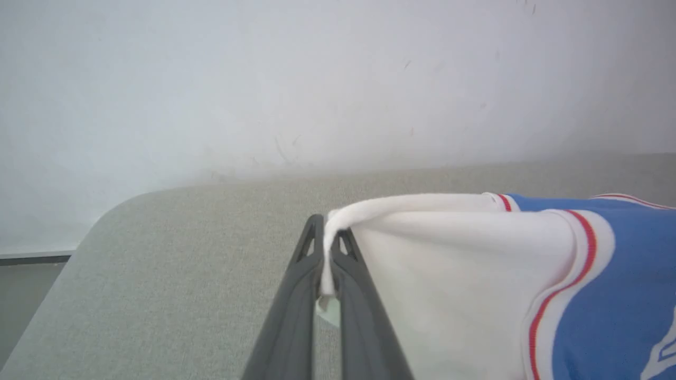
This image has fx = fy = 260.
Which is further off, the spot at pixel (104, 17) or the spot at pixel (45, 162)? spot at pixel (45, 162)
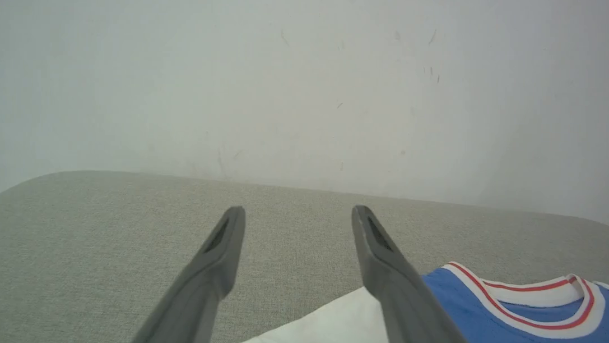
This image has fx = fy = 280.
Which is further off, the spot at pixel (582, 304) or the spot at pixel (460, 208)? spot at pixel (460, 208)
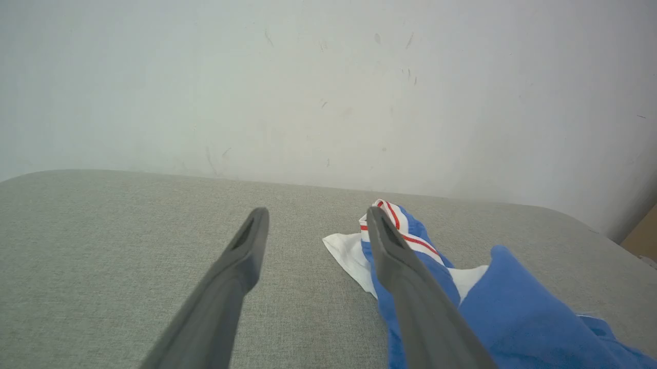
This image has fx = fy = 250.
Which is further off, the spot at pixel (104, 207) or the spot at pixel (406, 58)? spot at pixel (406, 58)
